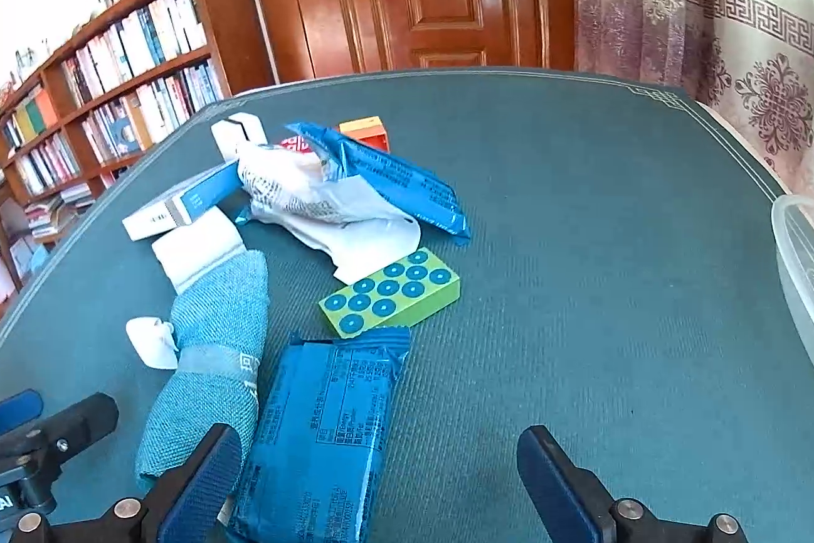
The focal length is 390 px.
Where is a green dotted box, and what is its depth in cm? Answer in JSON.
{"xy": [413, 287], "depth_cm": 17.1}
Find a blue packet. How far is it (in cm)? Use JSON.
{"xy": [305, 491], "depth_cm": 11.1}
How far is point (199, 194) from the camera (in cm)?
21.6
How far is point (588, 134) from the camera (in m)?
0.279
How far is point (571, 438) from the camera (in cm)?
12.8
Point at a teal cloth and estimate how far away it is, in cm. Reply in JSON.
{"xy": [221, 310], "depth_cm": 14.9}
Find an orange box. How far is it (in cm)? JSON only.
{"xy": [368, 131], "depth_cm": 25.6}
